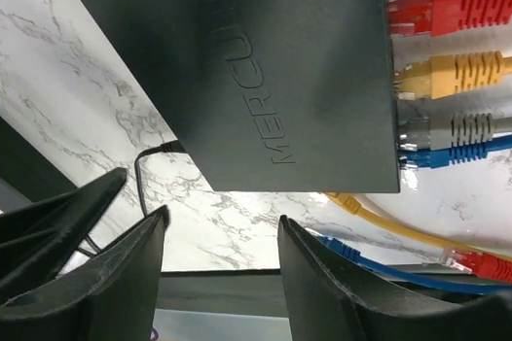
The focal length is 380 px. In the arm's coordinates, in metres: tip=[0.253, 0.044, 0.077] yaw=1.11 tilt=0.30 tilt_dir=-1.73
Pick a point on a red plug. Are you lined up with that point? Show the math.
Red plug: at (452, 8)
Spot straight below the gripper: (247, 138)
Error right in the picture ≈ 0.058 m
Error up in the picture ≈ 0.070 m
Picture right, in the arm's axes = (cos(yaw), sin(yaw)) = (cos(1.11), sin(1.11)) = (0.445, 0.896)
Picture up, in the arm's axes = (-sin(yaw), cos(yaw)) = (-0.896, 0.445)
Move = error right × picture right + error up × picture up = 0.058 × (0.445, 0.896) + 0.070 × (-0.896, 0.445) = (-0.037, 0.083) m
Goal = tip + move = (0.253, 0.044) + (-0.037, 0.083) = (0.216, 0.127) m
Length of the move = √((-0.037)² + 0.083²) = 0.091 m
Lined up (within 0.02 m)? 0.091 ≥ 0.02, so no
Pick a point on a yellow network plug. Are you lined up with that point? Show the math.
Yellow network plug: at (443, 76)
Spot straight below the gripper: (247, 138)
Error right in the picture ≈ 0.066 m
Error up in the picture ≈ 0.044 m
Picture right, in the arm's axes = (cos(yaw), sin(yaw)) = (cos(1.11), sin(1.11)) = (0.445, 0.896)
Picture up, in the arm's axes = (-sin(yaw), cos(yaw)) = (-0.896, 0.445)
Move = error right × picture right + error up × picture up = 0.066 × (0.445, 0.896) + 0.044 × (-0.896, 0.445) = (-0.010, 0.079) m
Goal = tip + move = (0.253, 0.044) + (-0.010, 0.079) = (0.243, 0.123) m
Length of the move = √((-0.010)² + 0.079²) = 0.080 m
Lined up (within 0.02 m)? 0.080 ≥ 0.02, so no
